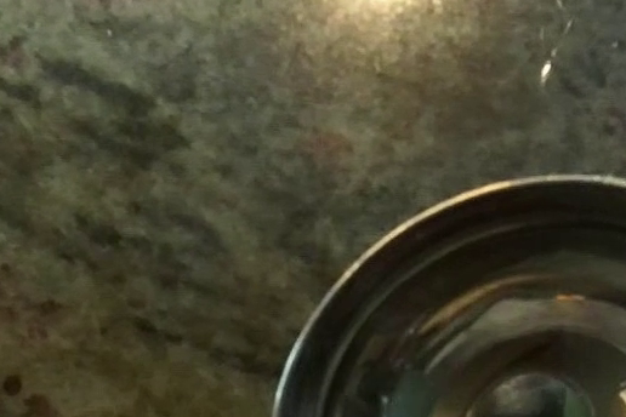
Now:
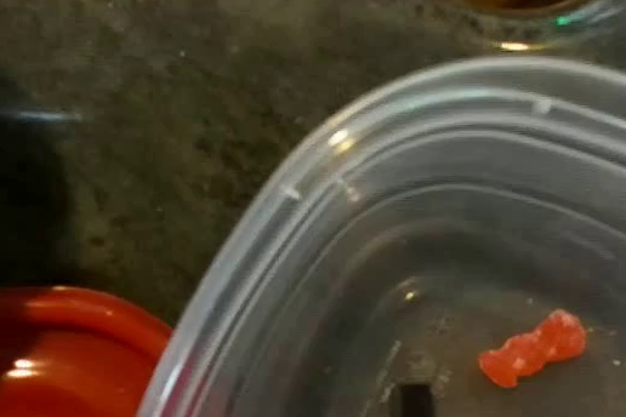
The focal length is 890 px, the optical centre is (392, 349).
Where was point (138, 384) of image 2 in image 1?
out of view
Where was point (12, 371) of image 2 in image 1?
out of view
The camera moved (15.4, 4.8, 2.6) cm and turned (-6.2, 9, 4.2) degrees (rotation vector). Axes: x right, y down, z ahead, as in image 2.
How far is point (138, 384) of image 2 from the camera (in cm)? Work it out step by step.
In image 1: out of view, so can't triangulate
Depth ≈ 23.3 cm
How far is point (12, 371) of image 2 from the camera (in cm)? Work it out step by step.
In image 1: out of view, so can't triangulate
Depth ≈ 23.1 cm
